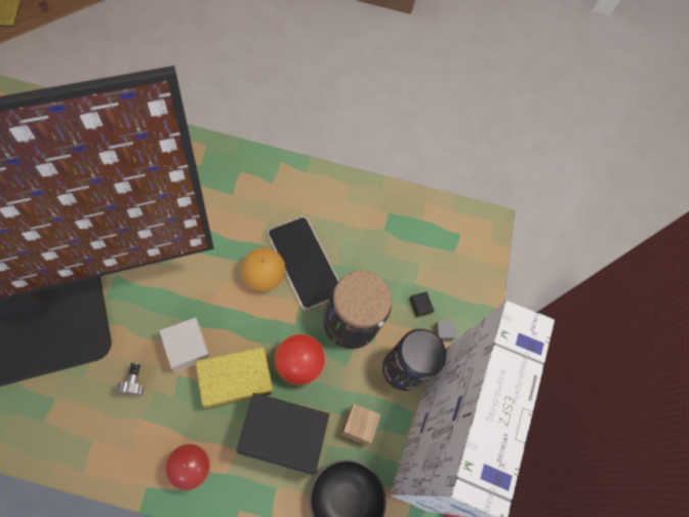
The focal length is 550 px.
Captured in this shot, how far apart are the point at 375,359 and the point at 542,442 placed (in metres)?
0.545

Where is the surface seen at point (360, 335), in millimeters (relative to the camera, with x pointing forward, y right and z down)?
(784, 22, 110)

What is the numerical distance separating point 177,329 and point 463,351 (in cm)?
40.8

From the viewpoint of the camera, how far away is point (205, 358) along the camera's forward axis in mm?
812

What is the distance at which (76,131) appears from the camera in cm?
46.6

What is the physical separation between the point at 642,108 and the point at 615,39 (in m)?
0.311

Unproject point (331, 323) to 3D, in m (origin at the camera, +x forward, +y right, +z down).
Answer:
(0.802, -0.019, 0.095)

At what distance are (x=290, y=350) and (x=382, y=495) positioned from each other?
0.235 metres

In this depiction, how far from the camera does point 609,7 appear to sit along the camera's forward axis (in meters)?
2.105

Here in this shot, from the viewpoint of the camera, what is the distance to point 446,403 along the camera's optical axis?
2.249 feet

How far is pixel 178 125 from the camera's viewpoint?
1.656 ft

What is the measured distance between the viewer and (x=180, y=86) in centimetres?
177.4

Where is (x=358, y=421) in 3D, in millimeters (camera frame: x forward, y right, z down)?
(781, 19, 230)

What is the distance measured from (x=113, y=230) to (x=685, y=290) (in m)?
0.829

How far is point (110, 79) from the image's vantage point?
1.418 ft

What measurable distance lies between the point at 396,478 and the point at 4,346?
60.3 centimetres

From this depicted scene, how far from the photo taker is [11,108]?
16.49 inches

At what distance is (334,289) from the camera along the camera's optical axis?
0.780m
